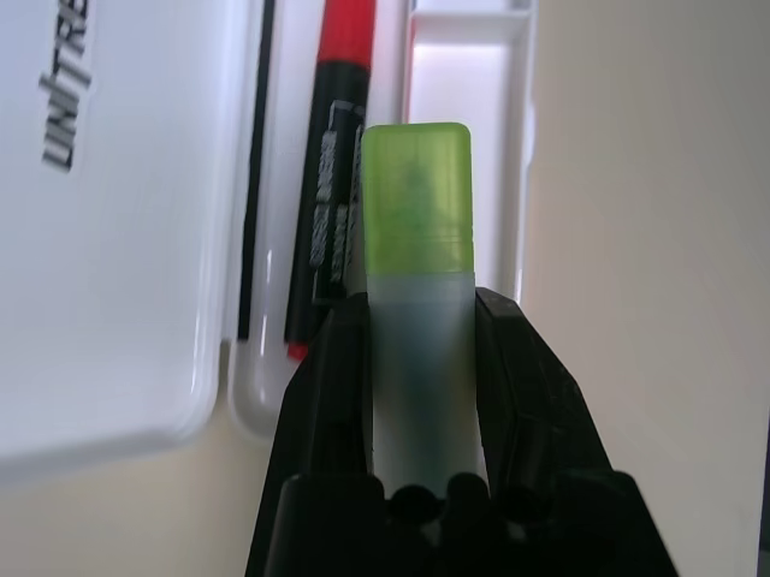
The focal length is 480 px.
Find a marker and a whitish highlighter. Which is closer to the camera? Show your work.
Marker: at (330, 197), depth ≈ 14.1 cm
Whitish highlighter: at (418, 215), depth ≈ 10.2 cm
Compare the depths: 10.2 < 14.1
Answer: whitish highlighter
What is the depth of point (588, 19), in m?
0.15
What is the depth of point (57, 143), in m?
0.11
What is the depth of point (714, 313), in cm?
14.3
